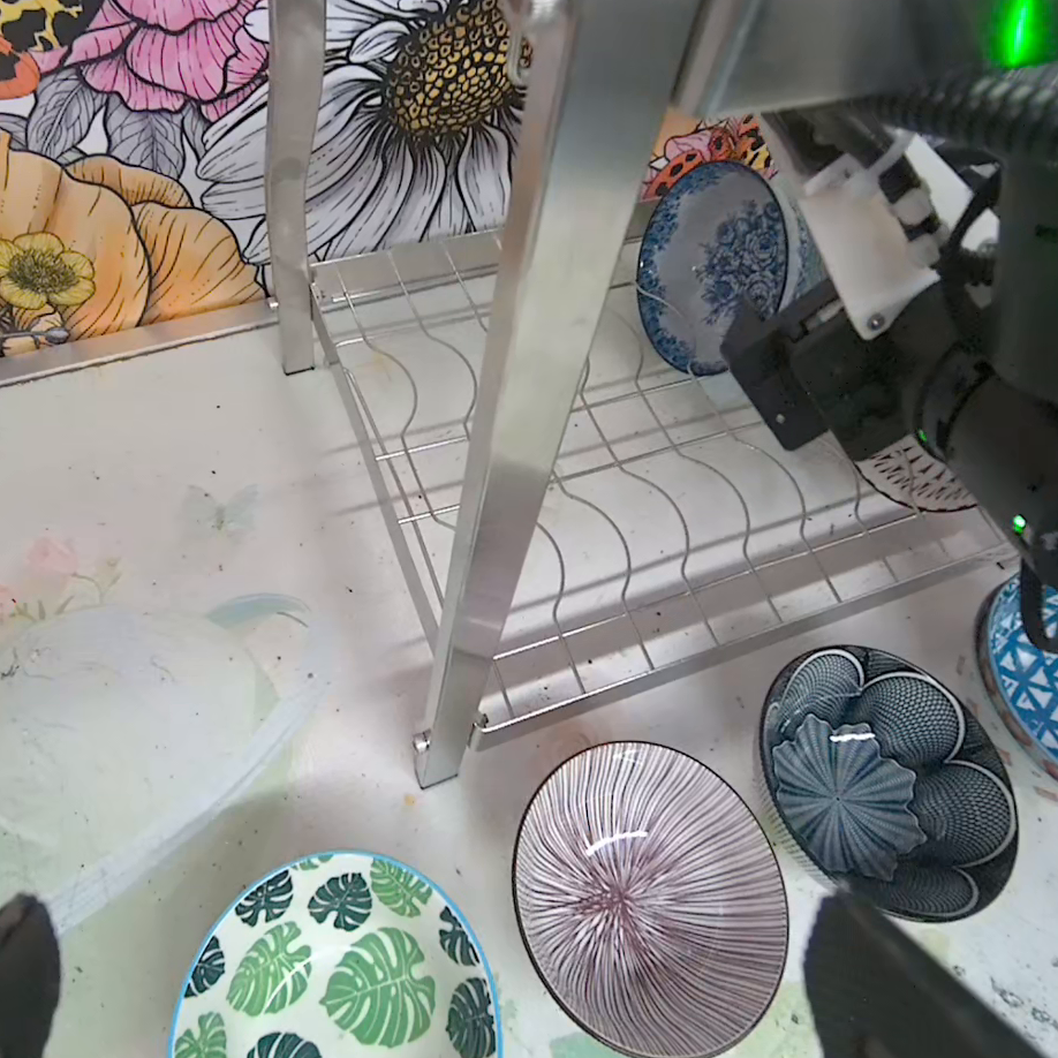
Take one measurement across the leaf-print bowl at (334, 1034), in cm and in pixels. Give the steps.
Physical size ≈ 12.3 cm
Edges: (169, 1035), (500, 1035)
Size in the image = 500 − 169 = 331 px
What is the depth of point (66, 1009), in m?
0.329
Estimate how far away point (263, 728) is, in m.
0.395
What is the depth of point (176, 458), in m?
0.475
